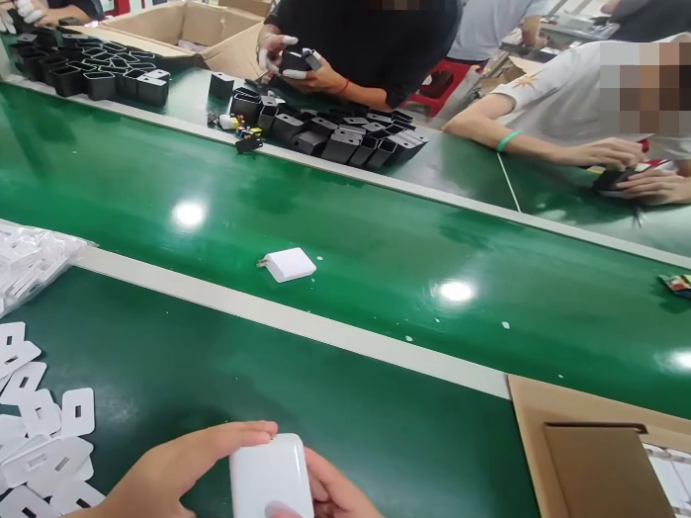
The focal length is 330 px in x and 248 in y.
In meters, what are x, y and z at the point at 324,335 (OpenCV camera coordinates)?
(-0.026, 0.120, 0.408)

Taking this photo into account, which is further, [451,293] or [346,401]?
[451,293]

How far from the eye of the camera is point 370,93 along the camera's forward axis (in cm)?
89.6

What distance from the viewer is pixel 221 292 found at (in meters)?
0.38

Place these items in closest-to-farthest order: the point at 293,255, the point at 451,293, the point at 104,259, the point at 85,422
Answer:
the point at 85,422 → the point at 104,259 → the point at 293,255 → the point at 451,293

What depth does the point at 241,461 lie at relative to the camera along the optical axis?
204 millimetres

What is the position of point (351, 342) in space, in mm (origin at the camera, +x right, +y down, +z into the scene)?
(4, 132, 422)

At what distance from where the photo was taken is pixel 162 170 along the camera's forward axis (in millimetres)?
582

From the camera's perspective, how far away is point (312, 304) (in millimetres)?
445

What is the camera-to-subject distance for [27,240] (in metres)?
0.28

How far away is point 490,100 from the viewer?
1.01 meters

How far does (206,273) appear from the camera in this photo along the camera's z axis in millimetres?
412

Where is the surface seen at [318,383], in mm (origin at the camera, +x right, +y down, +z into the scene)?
(-29, 178, 370)

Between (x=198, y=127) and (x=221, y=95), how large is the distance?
179 mm

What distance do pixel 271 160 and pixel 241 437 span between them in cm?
63.0

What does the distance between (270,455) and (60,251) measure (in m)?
0.34

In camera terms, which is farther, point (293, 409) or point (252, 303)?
point (252, 303)

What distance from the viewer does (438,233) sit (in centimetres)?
68.4

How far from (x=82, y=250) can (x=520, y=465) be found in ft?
1.86

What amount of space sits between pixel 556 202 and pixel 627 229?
0.15m

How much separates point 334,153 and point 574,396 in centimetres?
58.6

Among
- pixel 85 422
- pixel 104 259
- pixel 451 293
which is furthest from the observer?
pixel 451 293
